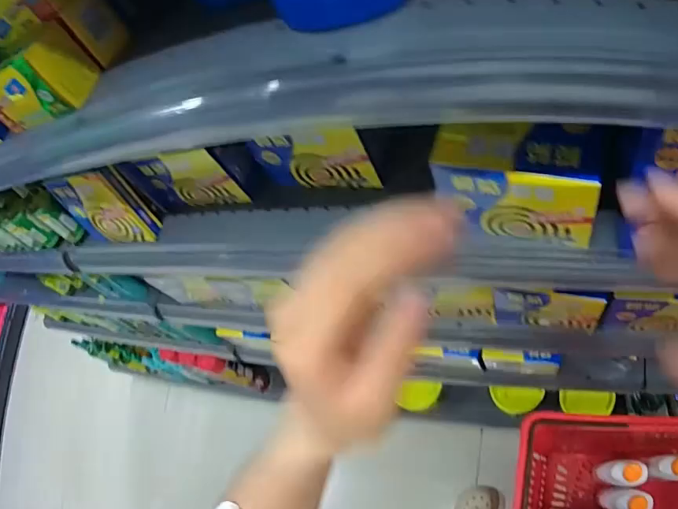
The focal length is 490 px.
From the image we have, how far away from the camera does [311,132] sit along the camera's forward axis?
44.7 centimetres

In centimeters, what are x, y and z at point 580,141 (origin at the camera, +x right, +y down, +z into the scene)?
(18.5, -9.3, 33.8)

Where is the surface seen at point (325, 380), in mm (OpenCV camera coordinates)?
(-6, 52, 196)

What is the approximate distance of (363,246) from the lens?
0.19 m

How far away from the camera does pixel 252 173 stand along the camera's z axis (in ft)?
1.75

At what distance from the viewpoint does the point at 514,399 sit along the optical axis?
3.487ft

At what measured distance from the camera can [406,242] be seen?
18.6cm

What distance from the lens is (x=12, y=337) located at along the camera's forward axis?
1.97m

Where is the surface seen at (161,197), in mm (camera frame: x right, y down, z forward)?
(-232, -75, 594)

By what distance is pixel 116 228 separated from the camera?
58.2 cm

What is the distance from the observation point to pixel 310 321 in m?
0.20

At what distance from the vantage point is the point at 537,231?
39.5 centimetres
